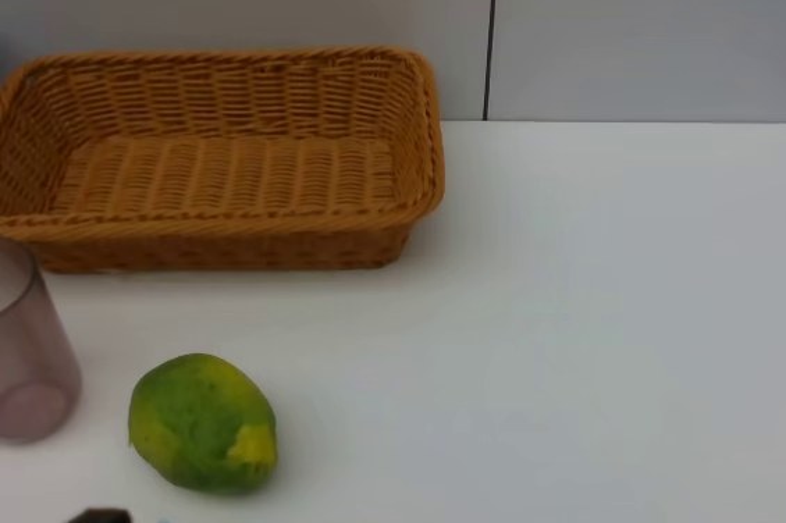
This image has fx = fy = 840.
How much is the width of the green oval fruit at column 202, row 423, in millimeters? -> 69 mm
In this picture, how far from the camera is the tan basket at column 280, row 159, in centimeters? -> 61.7 cm
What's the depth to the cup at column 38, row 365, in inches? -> 16.7 in
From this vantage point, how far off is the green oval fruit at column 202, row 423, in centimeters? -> 39.1 cm
